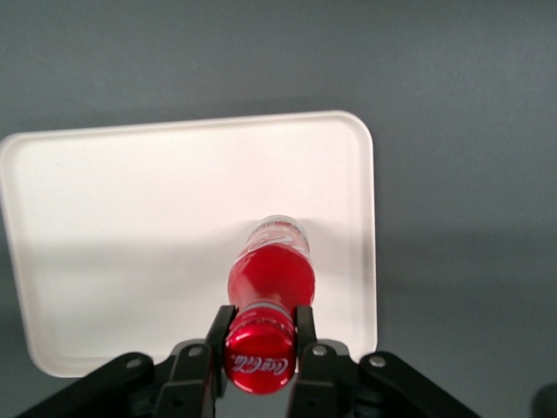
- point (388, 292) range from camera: 0.35 m
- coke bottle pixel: (269, 269)
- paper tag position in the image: no paper tag visible
